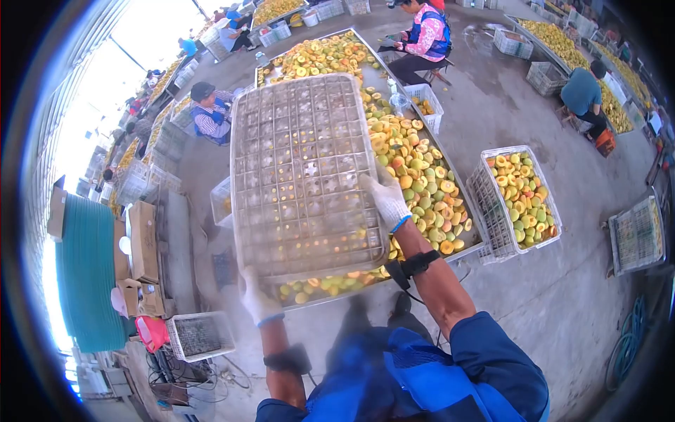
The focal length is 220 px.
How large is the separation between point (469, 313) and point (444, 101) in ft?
5.516

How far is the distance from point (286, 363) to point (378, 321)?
82.7 centimetres

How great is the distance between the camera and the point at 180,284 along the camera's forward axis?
1622 mm

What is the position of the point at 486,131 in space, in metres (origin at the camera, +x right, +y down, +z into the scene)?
(0.982, -0.625, 1.311)

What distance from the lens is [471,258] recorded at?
1163 millimetres

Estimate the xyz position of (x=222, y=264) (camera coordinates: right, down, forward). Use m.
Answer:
(-0.945, 0.348, 1.300)

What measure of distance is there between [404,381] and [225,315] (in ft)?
5.651

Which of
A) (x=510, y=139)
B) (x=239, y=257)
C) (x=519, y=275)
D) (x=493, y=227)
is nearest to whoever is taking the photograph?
(x=239, y=257)

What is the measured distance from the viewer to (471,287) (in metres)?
1.134

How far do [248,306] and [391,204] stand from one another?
0.379m

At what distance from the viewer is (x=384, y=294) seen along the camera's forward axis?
1132mm

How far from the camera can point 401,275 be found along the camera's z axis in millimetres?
433

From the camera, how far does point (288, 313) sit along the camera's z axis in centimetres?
134.9

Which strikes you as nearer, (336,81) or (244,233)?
(244,233)

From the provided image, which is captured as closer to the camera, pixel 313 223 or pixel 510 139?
pixel 313 223

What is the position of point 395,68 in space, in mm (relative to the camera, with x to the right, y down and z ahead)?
(315, -1172, 1416)

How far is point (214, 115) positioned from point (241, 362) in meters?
2.127

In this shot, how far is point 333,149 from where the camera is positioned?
1.557 ft

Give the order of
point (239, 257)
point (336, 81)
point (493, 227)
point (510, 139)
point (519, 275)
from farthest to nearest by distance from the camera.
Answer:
point (510, 139) > point (519, 275) > point (493, 227) > point (336, 81) > point (239, 257)

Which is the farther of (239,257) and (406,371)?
(239,257)

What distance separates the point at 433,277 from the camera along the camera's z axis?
379 millimetres

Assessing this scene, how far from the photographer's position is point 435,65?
1.331 m

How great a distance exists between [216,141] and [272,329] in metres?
2.122
